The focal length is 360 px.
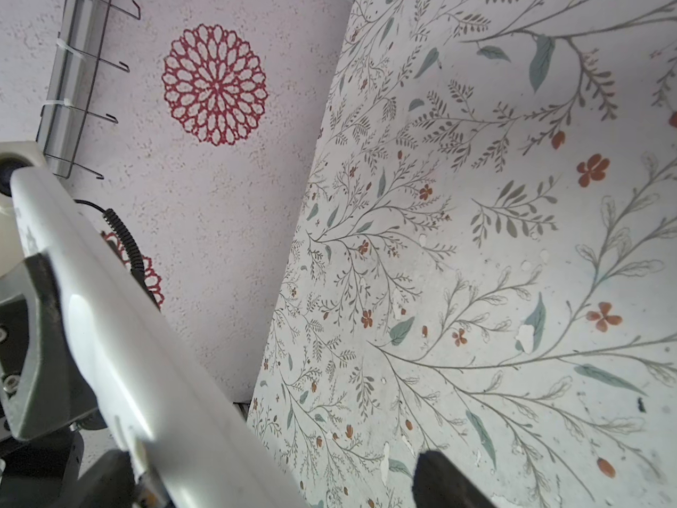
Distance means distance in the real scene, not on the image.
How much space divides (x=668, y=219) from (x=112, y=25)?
2.037 feet

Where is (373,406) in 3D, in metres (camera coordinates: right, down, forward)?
(0.029, 0.132, 0.335)

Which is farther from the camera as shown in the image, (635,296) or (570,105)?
(570,105)

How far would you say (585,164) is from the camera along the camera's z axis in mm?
241

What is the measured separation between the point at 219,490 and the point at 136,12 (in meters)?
0.62

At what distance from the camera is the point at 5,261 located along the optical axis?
16.1 cm

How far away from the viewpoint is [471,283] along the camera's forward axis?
0.28m

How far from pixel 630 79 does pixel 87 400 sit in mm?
325

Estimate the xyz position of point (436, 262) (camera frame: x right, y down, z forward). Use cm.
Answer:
(7.7, 0.7, 31.5)

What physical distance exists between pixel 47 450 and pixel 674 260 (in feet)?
1.22

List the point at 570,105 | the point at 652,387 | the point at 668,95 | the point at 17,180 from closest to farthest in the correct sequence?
the point at 17,180 < the point at 652,387 < the point at 668,95 < the point at 570,105

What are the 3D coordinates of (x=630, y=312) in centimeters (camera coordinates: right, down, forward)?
(14.1, 2.8, 20.5)

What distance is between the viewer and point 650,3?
236 millimetres

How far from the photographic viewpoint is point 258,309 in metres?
0.64

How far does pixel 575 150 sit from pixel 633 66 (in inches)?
1.78

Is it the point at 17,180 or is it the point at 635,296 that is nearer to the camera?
the point at 17,180

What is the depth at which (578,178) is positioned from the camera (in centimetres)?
24.2

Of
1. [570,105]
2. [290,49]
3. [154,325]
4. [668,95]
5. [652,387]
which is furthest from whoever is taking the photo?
[290,49]

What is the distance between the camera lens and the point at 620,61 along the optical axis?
240mm

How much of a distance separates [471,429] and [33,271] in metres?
0.26

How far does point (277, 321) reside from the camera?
55.2cm

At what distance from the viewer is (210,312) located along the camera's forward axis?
0.59 metres
